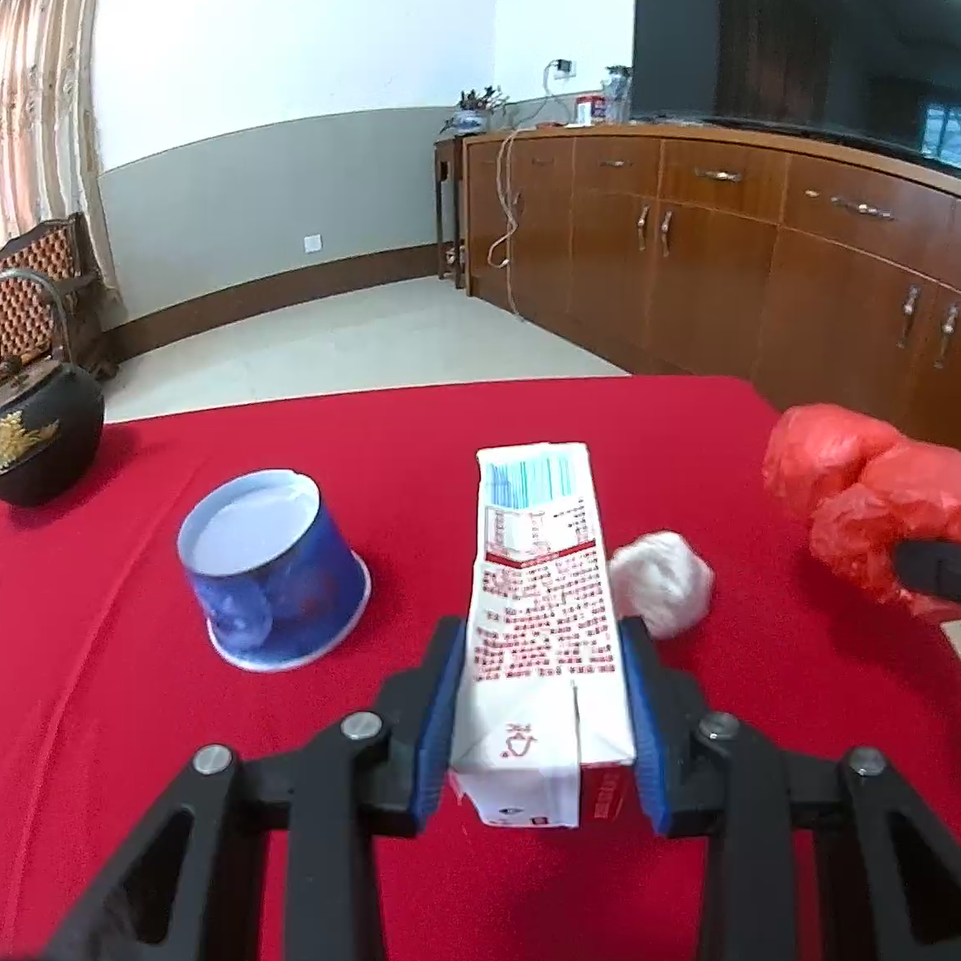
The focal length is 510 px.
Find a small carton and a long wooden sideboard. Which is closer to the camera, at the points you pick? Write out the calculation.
Small carton: pixel (545, 742), depth ≈ 9.1 cm
Long wooden sideboard: pixel (894, 290), depth ≈ 72.7 cm
Comparison: 9.1 < 72.7
Closer to the camera: small carton
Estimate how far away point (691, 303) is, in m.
1.19
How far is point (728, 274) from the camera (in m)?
1.05
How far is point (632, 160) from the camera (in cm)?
113.2
